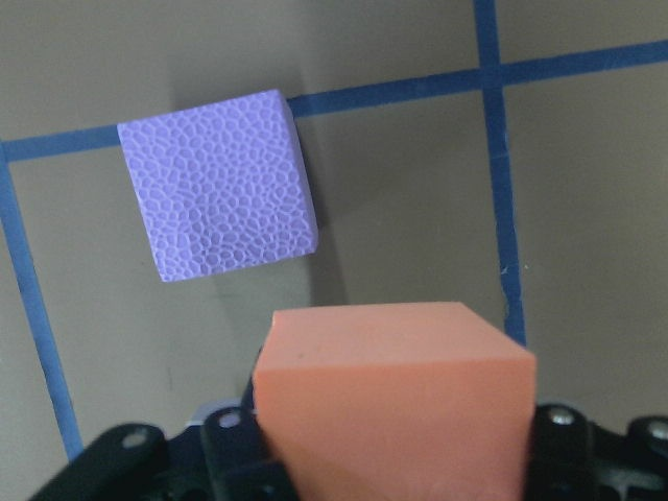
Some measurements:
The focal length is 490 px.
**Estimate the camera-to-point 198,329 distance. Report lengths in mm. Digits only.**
249

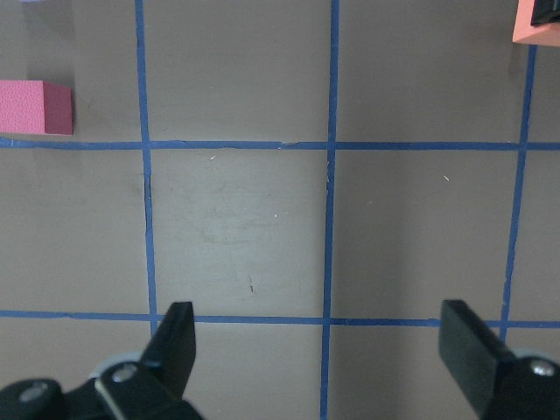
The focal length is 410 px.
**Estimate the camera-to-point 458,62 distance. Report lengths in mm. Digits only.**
499

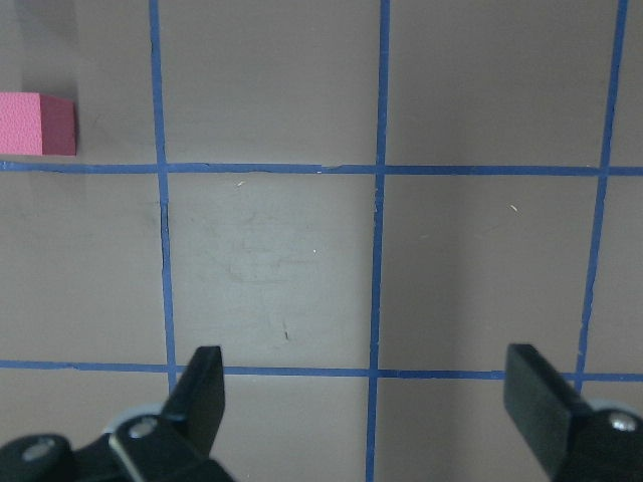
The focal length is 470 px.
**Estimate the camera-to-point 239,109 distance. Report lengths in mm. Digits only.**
503

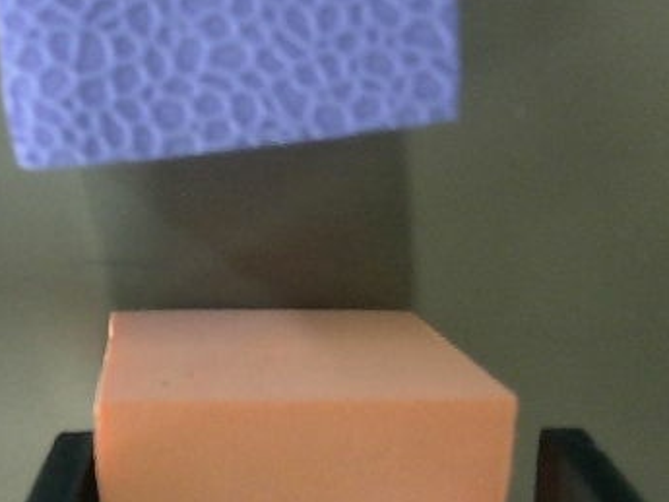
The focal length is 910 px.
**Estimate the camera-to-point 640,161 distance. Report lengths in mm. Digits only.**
193

